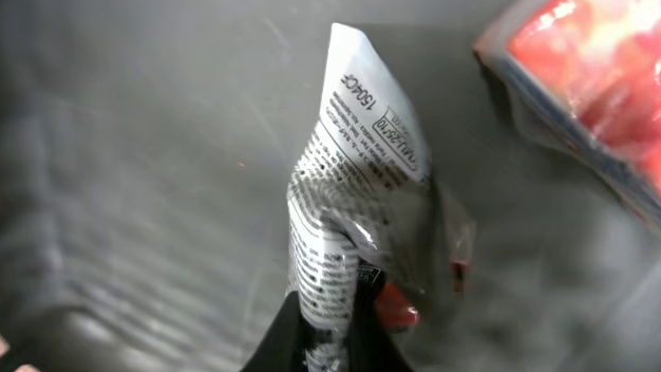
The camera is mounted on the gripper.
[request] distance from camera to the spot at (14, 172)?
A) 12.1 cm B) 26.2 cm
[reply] A
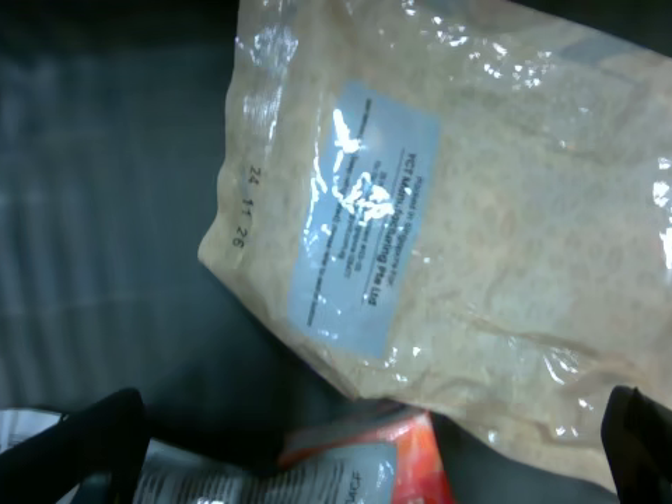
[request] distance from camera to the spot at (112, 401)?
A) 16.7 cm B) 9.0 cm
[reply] B
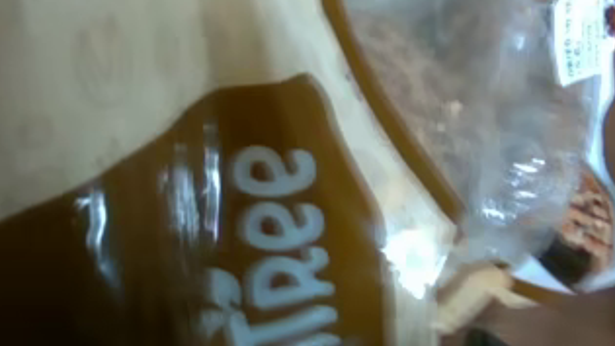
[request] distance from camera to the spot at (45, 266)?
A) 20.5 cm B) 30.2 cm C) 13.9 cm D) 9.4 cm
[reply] D
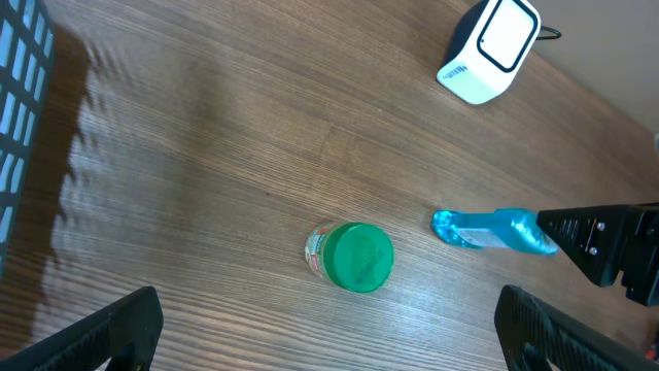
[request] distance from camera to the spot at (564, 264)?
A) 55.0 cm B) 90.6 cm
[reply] A
